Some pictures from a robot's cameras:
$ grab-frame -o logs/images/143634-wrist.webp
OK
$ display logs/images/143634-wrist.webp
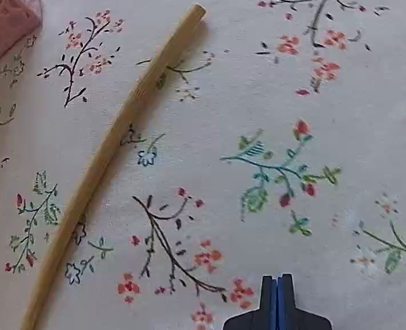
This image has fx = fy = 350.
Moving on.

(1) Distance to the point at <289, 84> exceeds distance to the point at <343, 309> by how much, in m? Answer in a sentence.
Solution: It's 0.026 m deeper.
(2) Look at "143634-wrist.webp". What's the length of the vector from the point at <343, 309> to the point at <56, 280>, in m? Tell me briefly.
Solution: Just about 0.125 m.
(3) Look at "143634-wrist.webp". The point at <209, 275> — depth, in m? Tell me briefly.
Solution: Approximately 0.128 m.
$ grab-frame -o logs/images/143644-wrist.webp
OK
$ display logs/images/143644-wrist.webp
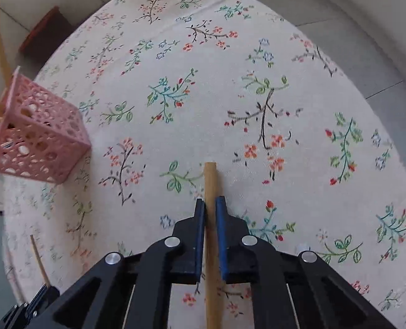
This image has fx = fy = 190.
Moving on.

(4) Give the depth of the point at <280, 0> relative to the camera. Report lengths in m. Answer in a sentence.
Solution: Its depth is about 0.447 m.
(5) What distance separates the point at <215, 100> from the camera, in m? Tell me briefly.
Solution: Roughly 0.143 m from the viewpoint.
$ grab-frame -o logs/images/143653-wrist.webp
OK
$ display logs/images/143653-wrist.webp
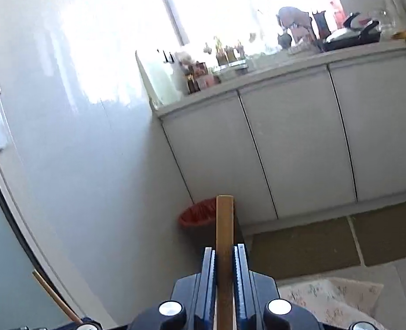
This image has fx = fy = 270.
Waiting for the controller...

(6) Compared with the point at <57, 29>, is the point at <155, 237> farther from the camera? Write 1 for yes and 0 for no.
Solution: 1
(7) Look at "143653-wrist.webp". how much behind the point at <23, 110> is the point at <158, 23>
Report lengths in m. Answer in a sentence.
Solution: Depth difference is 0.917 m.
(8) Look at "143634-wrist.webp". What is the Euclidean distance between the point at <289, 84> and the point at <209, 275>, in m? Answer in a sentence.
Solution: The distance is about 0.082 m.
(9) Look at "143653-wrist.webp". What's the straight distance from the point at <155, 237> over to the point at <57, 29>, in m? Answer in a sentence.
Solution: My estimate is 0.889 m.
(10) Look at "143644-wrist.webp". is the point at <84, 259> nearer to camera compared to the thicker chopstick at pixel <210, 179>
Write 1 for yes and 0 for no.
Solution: 0
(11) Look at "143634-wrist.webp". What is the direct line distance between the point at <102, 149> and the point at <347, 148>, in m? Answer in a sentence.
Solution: I get 0.102 m.
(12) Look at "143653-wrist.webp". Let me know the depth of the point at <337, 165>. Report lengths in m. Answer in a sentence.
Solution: It's 1.116 m away.
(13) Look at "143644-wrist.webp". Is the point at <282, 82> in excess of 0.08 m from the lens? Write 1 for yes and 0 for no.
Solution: 1
